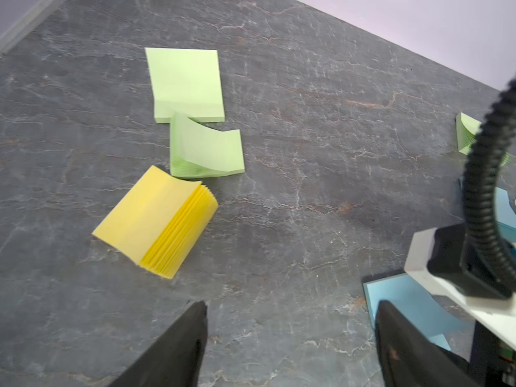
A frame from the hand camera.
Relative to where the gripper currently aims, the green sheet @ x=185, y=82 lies 121 millimeters to the left and 79 millimeters up.
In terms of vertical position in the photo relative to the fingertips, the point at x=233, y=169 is further up.
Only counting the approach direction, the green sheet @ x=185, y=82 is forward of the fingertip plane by 225 millimeters.
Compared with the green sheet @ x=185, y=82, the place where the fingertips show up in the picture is lower.
